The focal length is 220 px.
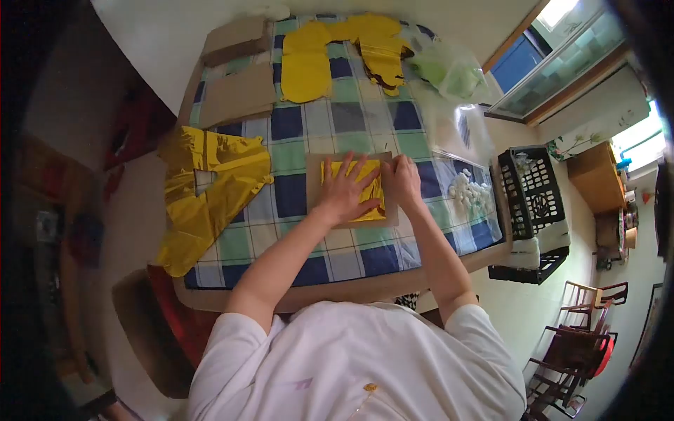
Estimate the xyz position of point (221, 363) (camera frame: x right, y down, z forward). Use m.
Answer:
(-0.135, 0.172, 0.165)

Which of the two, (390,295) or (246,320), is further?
(390,295)

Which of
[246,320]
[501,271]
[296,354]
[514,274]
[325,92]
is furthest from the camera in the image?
[501,271]

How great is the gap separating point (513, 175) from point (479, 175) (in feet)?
0.46

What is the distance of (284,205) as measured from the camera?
42.9 centimetres

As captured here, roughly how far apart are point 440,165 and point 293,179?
0.35 m

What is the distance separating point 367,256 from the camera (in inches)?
17.22

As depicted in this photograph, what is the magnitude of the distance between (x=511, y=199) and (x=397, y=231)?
17.04 inches

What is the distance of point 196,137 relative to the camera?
1.400 ft

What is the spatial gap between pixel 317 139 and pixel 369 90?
8.15 inches

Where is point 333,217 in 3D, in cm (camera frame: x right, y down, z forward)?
(-1.6, 1.6, 39.7)

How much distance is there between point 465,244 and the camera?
18.06 inches

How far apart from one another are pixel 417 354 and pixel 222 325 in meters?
0.25

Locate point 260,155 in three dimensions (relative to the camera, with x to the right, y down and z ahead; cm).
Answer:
(-17.6, -11.4, 43.4)

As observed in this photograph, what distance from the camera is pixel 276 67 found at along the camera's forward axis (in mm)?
488

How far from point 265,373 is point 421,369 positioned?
17.7 centimetres

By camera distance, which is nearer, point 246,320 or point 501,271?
point 246,320

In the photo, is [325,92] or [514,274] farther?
[514,274]

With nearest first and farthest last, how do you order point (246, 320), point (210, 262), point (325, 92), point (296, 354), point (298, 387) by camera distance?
point (298, 387)
point (296, 354)
point (246, 320)
point (210, 262)
point (325, 92)

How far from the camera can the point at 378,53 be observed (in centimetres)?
52.7

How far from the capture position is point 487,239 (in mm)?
479

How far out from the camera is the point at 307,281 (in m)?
0.42

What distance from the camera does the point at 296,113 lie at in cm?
46.5
